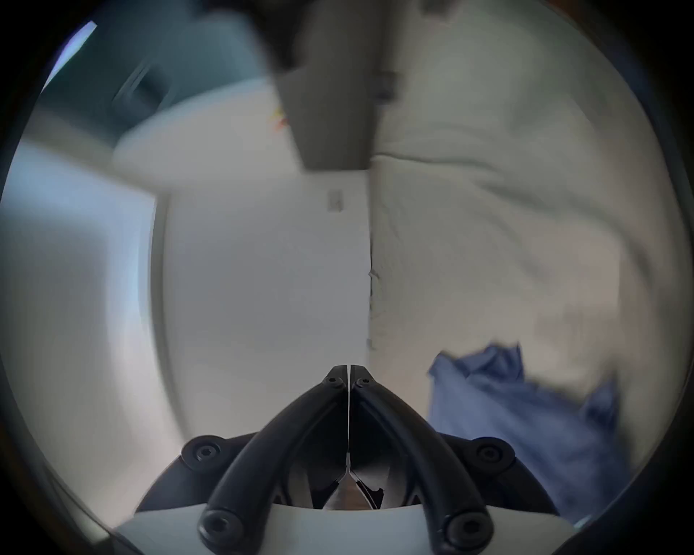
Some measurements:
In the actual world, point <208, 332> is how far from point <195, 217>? 0.97 m
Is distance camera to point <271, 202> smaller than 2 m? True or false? true
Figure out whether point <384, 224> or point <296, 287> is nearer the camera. point <384, 224>
